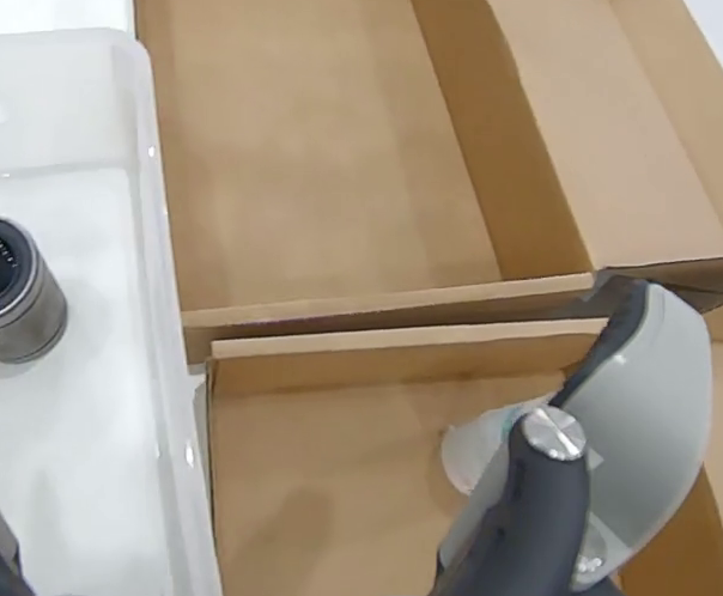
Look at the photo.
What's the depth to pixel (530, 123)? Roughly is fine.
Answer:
33 cm.
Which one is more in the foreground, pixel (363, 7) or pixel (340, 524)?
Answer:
Pixel (340, 524).
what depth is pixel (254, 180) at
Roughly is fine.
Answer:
35 cm.
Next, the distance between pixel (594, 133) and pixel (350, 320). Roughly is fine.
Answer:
21 cm.
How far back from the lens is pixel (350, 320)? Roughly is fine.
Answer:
26 cm.
